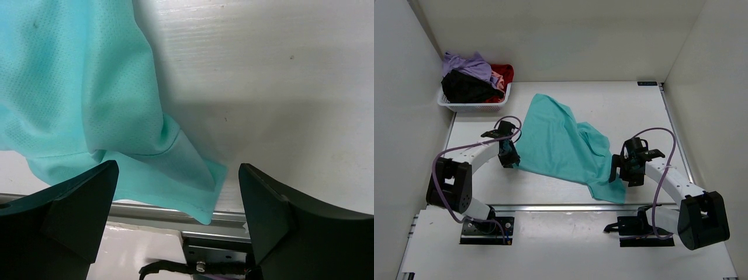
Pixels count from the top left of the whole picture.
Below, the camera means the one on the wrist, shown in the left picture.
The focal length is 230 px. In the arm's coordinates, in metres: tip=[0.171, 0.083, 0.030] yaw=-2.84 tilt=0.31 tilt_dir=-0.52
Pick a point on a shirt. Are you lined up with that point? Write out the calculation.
Shirt: pixel (76, 76)
Going straight down, the gripper lands at: (177, 168)
Gap right in the picture ≈ -0.058 m
Gap up in the picture ≈ 0.056 m
Picture right, in the arm's axes = (cos(yaw), sin(yaw)) = (cos(-2.84), sin(-2.84)) = (-0.955, -0.297)
Picture up, in the arm's axes = (-sin(yaw), cos(yaw)) = (0.297, -0.955)
Move = gap right · picture right + gap up · picture up = -0.058 · (-0.955, -0.297) + 0.056 · (0.297, -0.955) = (0.072, -0.036) m
Target = tip + move = (0.171, 0.083) + (0.072, -0.036) = (0.243, 0.047) m
Length of the move = √(0.072² + (-0.036)²) = 0.080 m
Lined up (within 0.02 m)? 0.080 ≥ 0.02, so no
